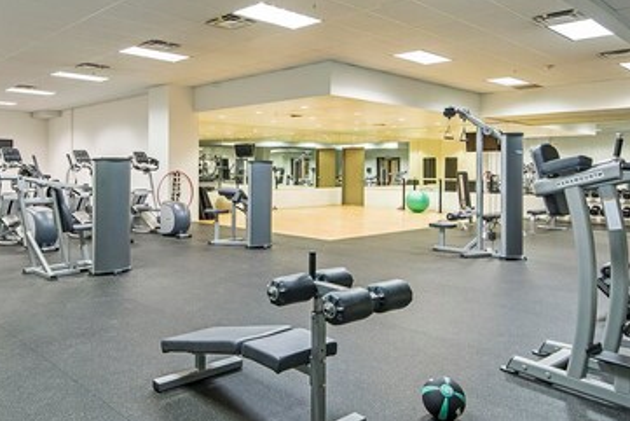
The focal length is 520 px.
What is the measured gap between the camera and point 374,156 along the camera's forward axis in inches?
861

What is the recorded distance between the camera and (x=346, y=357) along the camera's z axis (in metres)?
3.21

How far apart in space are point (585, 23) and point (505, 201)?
2.34m

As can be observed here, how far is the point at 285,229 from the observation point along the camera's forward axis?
33.3ft

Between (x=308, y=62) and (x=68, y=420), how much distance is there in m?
7.16

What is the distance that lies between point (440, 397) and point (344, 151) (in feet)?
56.3

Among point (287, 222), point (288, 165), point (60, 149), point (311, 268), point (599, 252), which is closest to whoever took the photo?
point (311, 268)

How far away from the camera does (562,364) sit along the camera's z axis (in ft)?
10.6

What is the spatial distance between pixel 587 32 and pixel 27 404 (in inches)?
288

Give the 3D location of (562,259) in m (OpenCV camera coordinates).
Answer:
(3.19, 0.61, 7.39)

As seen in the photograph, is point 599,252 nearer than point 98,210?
No

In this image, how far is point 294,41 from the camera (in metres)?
7.07

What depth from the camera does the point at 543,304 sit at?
4.77 m

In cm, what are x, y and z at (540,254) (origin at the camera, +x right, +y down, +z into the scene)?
(310, 59, 788)

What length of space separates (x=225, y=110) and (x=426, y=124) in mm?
5489

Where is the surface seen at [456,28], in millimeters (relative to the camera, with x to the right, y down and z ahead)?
(1712, -2279, 6644)

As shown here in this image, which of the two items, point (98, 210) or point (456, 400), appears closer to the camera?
point (456, 400)

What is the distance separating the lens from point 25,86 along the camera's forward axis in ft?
33.5

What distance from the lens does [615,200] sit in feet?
9.19

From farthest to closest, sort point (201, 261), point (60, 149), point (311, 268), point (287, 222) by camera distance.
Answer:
point (60, 149)
point (287, 222)
point (201, 261)
point (311, 268)

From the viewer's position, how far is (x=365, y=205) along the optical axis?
18.3 m

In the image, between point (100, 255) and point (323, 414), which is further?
point (100, 255)

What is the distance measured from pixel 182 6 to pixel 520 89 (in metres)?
8.37
